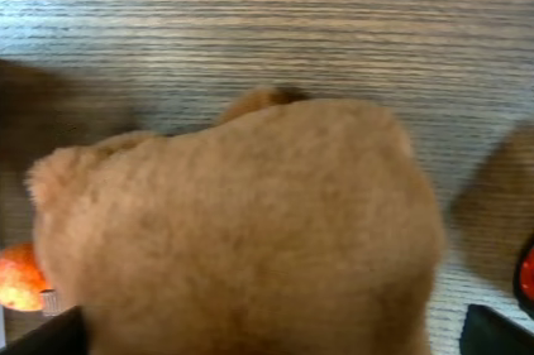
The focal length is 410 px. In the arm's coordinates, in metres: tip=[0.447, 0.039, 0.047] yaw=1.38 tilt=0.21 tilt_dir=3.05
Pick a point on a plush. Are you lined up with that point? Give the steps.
Plush: pixel (239, 238)
Spot straight below the gripper: (284, 322)
Error right in the picture ≈ -0.009 m
Error up in the picture ≈ 0.024 m
Picture right, in the arm's axes = (cos(yaw), sin(yaw)) = (cos(1.38), sin(1.38)) = (0.190, 0.982)
Picture up, in the arm's axes = (-sin(yaw), cos(yaw)) = (-0.982, 0.190)
Move = error right × picture right + error up × picture up = -0.009 × (0.190, 0.982) + 0.024 × (-0.982, 0.190) = (-0.025, -0.004) m
Goal = tip + move = (0.447, 0.039) + (-0.025, -0.004) = (0.422, 0.035) m
Length of the move = √((-0.025)² + (-0.004)²) = 0.025 m
Lined up (within 0.02 m)? 0.025 ≥ 0.02, so no
